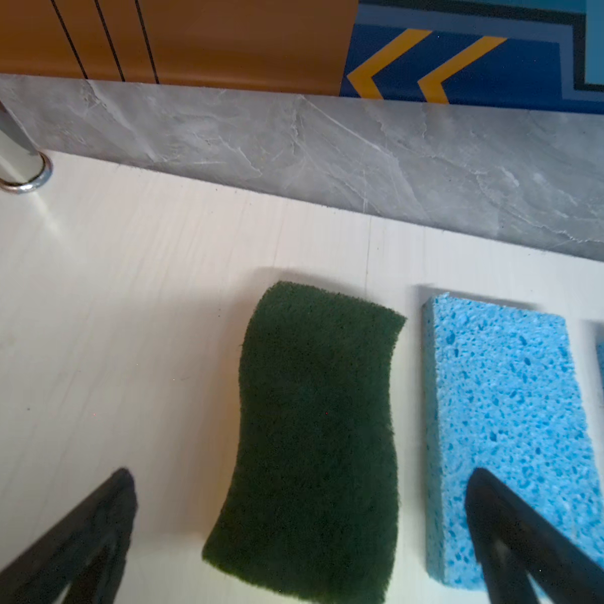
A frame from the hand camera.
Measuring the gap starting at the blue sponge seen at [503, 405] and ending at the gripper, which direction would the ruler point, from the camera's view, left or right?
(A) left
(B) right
(A)
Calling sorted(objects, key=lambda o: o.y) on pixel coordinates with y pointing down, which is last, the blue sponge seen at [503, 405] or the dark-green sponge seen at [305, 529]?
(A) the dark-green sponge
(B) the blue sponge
(A)
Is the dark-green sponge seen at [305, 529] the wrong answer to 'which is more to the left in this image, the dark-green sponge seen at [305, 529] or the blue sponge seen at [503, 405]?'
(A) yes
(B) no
(B)
